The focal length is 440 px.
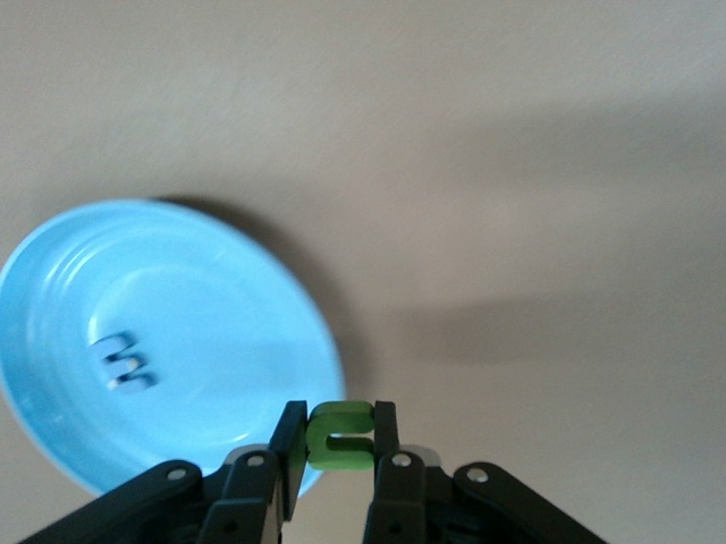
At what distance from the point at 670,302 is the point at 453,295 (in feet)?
0.348

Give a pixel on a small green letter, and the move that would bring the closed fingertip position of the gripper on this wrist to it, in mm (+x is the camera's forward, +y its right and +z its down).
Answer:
(340,436), offset (-12, 1, -7)

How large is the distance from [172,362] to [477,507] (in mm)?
207

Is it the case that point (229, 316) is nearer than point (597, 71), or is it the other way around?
point (597, 71)

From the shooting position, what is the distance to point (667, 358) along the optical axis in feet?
0.733

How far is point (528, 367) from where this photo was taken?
23.4 cm

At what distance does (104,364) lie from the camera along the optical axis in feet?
0.832

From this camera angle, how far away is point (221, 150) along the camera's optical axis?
0.218 m

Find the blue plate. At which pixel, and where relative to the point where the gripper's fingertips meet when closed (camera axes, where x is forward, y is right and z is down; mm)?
[204,329], offset (82, -80, -33)

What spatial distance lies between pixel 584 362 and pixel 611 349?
1.5cm

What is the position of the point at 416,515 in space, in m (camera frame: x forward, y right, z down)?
(0.089, 0.010, 0.049)

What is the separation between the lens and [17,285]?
23.3 cm

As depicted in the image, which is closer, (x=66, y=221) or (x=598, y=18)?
(x=598, y=18)

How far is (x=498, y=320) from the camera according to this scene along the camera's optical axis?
22.8cm

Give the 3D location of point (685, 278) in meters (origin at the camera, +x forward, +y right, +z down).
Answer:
(0.210, 0.154, 0.001)

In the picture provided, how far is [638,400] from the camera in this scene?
23.3cm

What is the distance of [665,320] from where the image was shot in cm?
21.8

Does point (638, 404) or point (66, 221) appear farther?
point (638, 404)

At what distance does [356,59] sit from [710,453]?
10.87 inches
